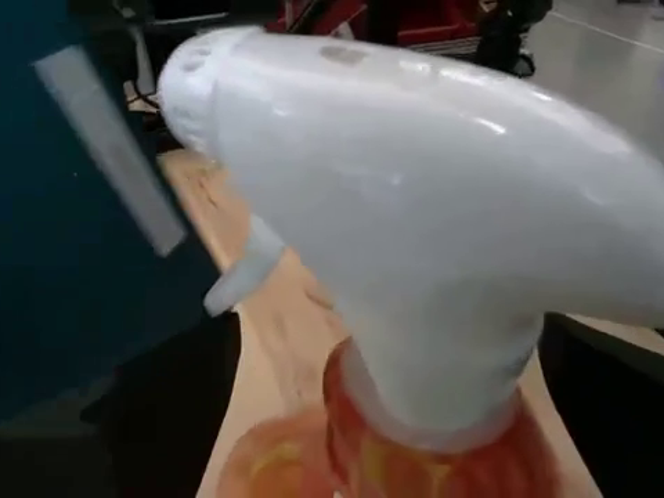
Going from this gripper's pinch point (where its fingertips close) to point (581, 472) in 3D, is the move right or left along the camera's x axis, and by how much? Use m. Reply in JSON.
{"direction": "right", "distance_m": 0.152}

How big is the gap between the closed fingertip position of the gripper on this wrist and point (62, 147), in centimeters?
9.6

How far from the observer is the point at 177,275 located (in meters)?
0.15

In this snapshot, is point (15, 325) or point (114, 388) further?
point (15, 325)

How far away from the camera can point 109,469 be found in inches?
2.36

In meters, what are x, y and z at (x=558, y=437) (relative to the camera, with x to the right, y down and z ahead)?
(0.159, 0.133, 0.306)

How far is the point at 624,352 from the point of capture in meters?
0.08

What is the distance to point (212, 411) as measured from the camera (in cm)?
9.1

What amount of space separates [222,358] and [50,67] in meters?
0.09

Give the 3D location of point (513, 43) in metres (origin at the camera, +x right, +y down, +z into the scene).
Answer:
(0.294, -0.331, 0.710)

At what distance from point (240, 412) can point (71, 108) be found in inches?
10.03

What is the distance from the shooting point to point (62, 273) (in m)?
0.12

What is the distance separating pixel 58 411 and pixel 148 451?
14mm

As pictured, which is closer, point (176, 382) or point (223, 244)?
point (176, 382)

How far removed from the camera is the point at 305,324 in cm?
38.3

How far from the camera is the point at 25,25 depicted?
0.356 ft

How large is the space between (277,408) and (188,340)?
255 mm

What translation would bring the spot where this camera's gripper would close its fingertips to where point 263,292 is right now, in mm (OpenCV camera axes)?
(-76, 20, 302)

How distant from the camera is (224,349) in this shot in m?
0.10

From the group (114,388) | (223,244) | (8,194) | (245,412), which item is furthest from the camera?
(223,244)

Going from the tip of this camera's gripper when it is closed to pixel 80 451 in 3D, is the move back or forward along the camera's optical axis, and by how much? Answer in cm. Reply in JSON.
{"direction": "back", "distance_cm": 5.5}

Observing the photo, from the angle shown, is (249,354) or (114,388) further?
(249,354)

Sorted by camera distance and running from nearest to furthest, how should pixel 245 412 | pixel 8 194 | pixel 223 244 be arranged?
pixel 8 194
pixel 245 412
pixel 223 244

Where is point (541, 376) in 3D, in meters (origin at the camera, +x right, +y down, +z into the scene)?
(0.165, 0.101, 0.344)

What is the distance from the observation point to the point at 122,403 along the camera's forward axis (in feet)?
0.21

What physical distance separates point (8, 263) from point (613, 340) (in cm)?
14.0
